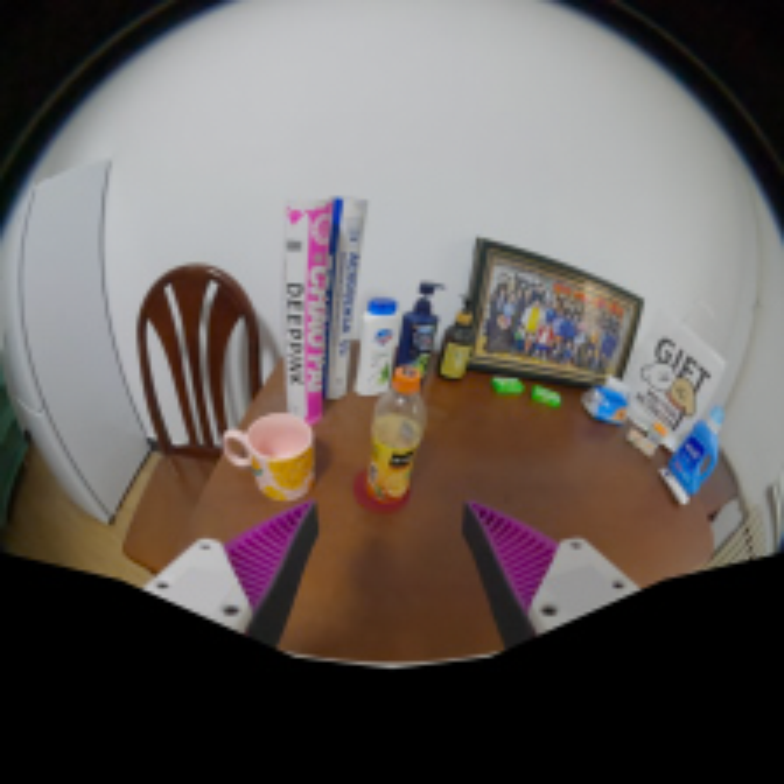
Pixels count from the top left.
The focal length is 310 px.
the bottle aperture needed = 57 millimetres
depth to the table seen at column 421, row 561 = 368 millimetres
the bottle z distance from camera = 342 millimetres
